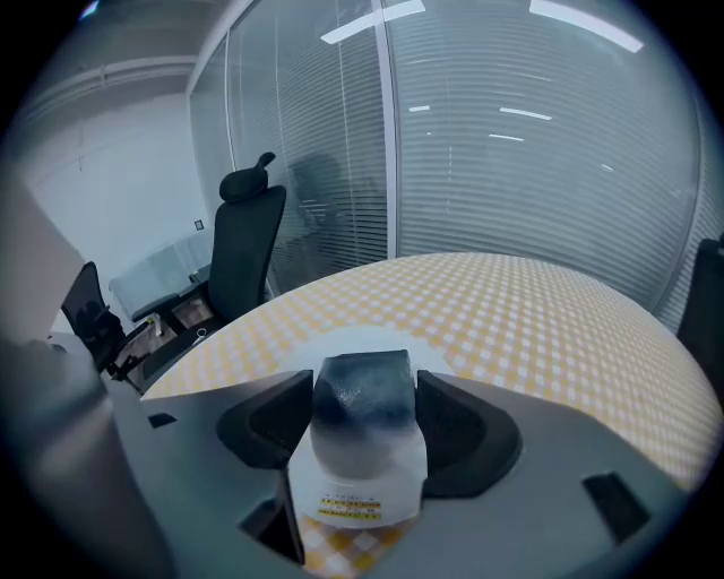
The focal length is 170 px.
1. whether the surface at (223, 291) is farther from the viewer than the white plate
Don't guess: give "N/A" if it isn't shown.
yes
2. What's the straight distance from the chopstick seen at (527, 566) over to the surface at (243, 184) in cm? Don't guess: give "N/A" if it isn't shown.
N/A
